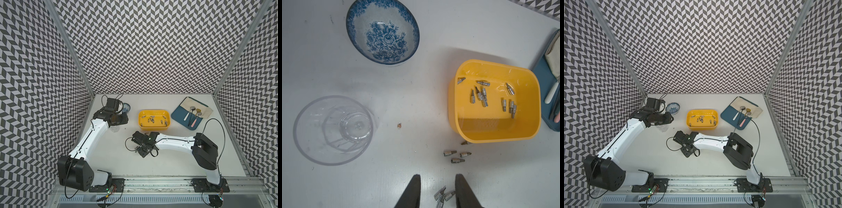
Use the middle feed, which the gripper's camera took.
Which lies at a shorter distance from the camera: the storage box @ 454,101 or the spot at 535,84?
the storage box @ 454,101
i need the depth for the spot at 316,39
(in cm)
approx. 23.7 centimeters
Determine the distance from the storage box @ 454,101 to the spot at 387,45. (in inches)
approx. 7.0 inches
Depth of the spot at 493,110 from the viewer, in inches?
approx. 12.7 inches
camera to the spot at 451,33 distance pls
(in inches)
approx. 12.4 inches
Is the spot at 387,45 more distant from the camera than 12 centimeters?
yes
